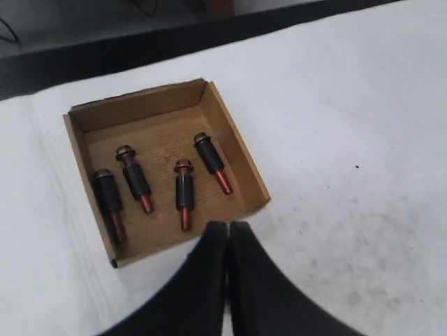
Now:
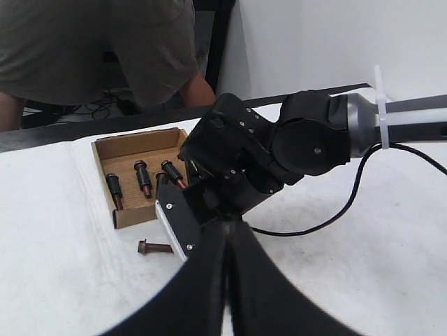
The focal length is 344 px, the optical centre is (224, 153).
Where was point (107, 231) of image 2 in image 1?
[104, 272]
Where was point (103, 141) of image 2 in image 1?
[82, 109]
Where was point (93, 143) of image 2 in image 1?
[66, 116]
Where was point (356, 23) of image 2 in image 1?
out of view
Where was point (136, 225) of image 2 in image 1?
[147, 258]
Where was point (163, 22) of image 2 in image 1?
out of view
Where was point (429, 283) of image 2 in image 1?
out of view
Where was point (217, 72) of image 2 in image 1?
out of view
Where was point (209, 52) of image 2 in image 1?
out of view
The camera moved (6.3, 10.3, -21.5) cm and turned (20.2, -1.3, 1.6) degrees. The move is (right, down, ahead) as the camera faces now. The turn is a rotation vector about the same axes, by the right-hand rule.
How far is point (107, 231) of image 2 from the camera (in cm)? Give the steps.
Match in image 1: (104, 272)
Lens distortion: small
With the camera's turn undone = (104, 272) rotated by (-20.2, 1.3, -1.6) degrees = (93, 437)
Disparity in y = 437 - 231 = 206 px
Pixels from centre = 437 - 153 = 284 px
Depth = (focal length * move down - pixels from centre * move ahead) / disparity = (344 * 10.3 - 284 * (-21.5)) / 206 = (3543.2 - (-6106)) / 206 = 9649.2 / 206 = 46.8 cm
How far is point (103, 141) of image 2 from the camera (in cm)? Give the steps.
Match in image 1: (82, 109)
Lens distortion: small
With the camera's turn undone = (82, 109) rotated by (-20.2, 1.3, -1.6) degrees = (89, 236)
Disparity in y = 236 - 141 = 95 px
Pixels from centre = 236 - 153 = 83 px
Depth = (focal length * move down - pixels from centre * move ahead) / disparity = (344 * 10.3 - 83 * (-21.5)) / 95 = (3543.2 - (-1784.5)) / 95 = 5327.7 / 95 = 56.1 cm
